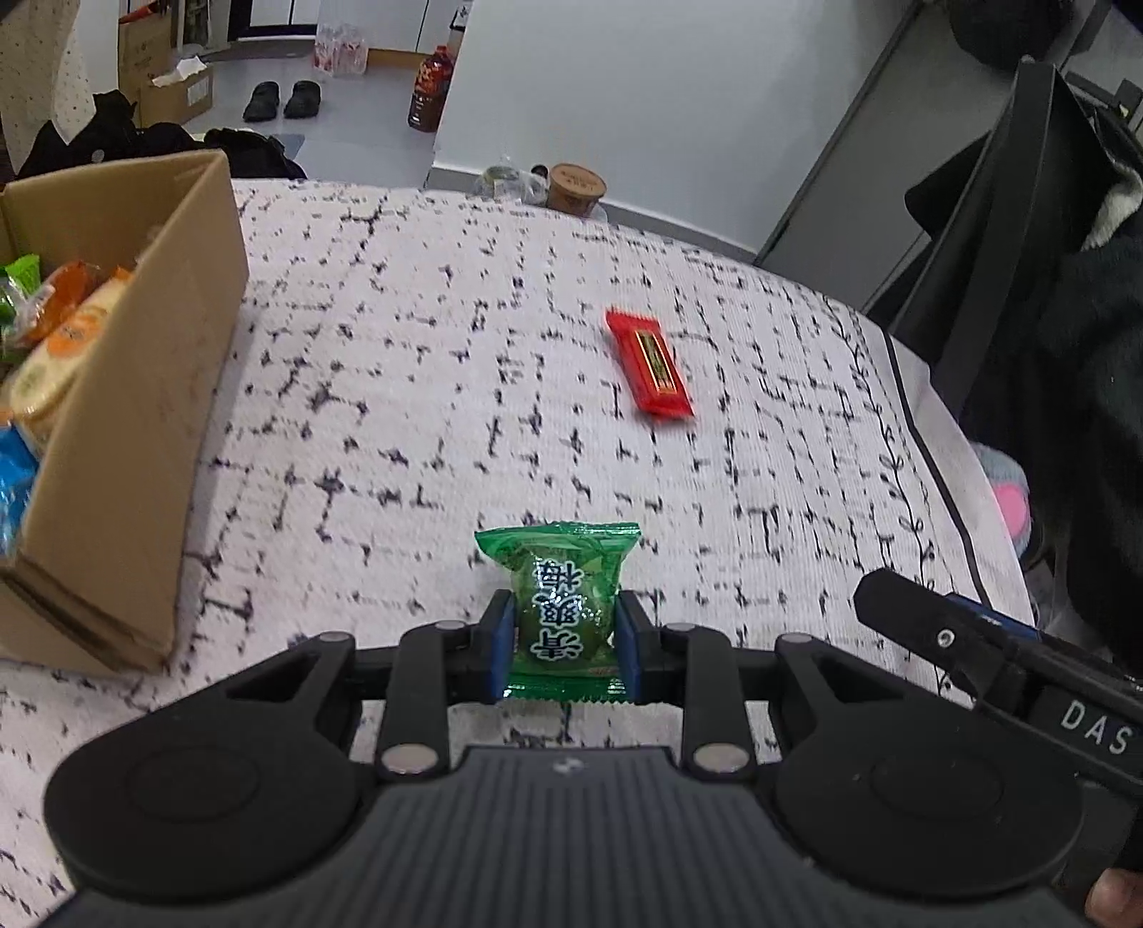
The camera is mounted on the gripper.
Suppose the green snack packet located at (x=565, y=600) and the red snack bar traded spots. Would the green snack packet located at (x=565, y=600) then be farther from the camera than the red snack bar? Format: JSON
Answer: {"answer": "yes"}
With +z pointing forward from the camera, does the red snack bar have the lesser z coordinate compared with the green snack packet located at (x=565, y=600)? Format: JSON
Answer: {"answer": "no"}
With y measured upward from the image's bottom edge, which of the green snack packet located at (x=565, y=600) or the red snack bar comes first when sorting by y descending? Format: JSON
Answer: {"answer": "the red snack bar"}
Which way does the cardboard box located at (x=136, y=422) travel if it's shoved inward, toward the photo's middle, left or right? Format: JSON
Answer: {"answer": "right"}
